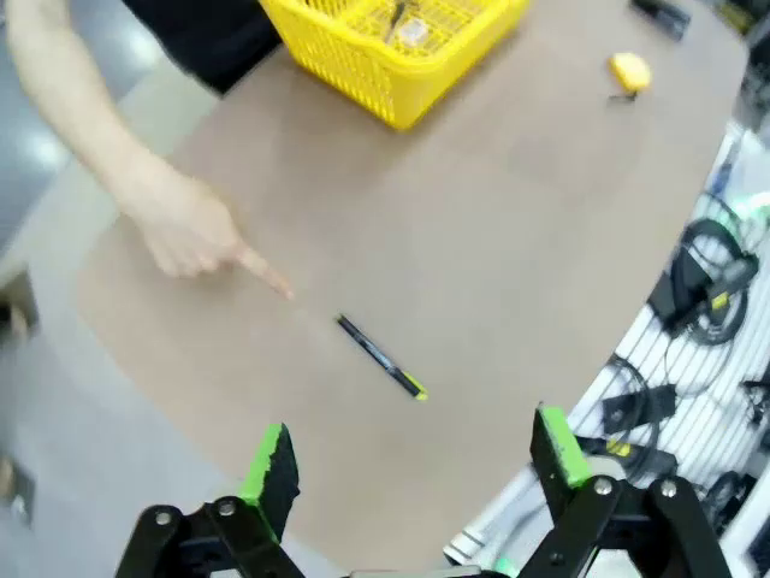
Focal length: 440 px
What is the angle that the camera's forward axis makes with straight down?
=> 7 deg.
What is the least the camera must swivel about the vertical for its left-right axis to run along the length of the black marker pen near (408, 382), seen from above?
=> 44 deg.
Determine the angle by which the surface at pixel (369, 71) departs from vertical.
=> 9 deg.
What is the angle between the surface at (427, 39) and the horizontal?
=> 2 deg.
